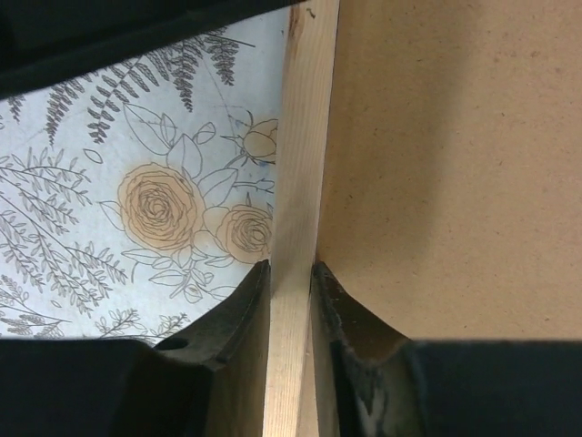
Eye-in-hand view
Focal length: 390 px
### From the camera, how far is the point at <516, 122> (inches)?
~5 in.

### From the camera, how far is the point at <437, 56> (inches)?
~5 in.

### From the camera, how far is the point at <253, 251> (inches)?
~7 in.

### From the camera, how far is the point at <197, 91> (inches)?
~6 in.

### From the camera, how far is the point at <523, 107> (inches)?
~5 in.

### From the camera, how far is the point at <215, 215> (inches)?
~6 in.

